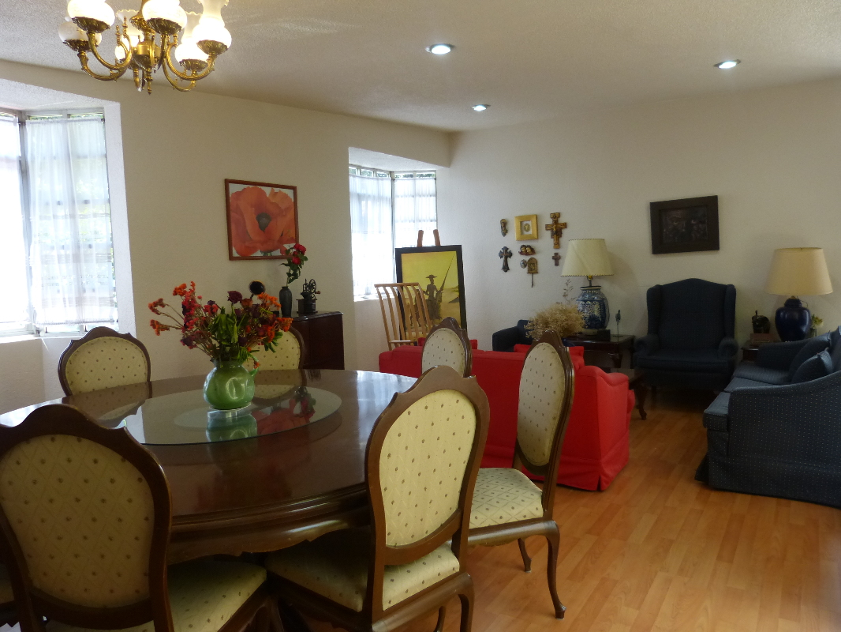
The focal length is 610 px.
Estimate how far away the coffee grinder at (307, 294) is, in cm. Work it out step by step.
Edges: (313, 279), (305, 314)
Actual size ~ 28.3 cm
Apparent size = sqrt((313 - 305)**2 + (314 - 279)**2) = 36 px
Depth = focal length * actual size / apparent size = 610 * 28.3 / 36 = 479.5 cm
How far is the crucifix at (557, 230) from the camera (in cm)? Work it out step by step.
Edges: (555, 212), (557, 249)
Actual size ~ 37.7 cm
Apparent size = sqrt((557 - 555)**2 + (249 - 212)**2) = 37 px
Depth = focal length * actual size / apparent size = 610 * 37.7 / 37 = 621.5 cm
